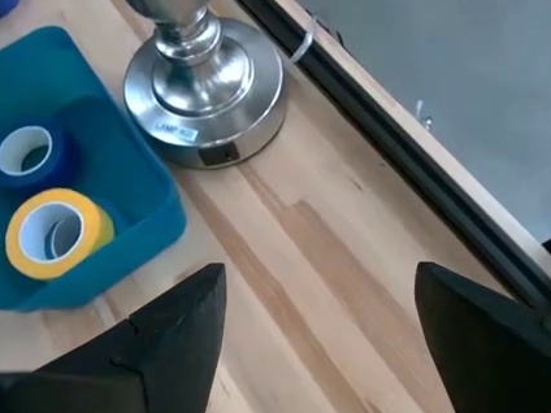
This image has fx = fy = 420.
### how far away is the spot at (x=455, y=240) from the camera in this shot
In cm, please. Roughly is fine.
30 centimeters.

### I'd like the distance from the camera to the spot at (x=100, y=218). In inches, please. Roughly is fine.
11 inches.

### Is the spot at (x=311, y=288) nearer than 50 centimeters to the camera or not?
Yes.

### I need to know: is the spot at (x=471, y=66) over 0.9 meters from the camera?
Yes.

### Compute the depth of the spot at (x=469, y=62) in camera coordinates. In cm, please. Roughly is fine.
136 centimeters.

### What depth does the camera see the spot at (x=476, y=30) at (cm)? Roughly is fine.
141 centimeters.

